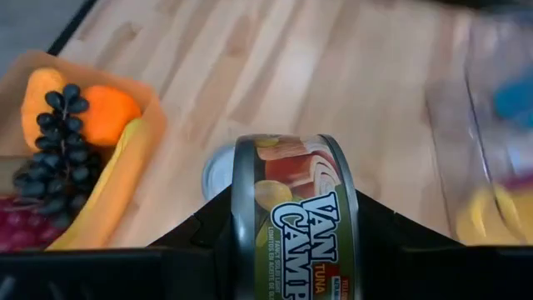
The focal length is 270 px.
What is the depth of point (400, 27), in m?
0.393
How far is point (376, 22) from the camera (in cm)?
39.8
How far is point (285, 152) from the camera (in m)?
0.088
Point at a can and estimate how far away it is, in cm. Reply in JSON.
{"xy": [293, 191], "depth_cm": 7.8}
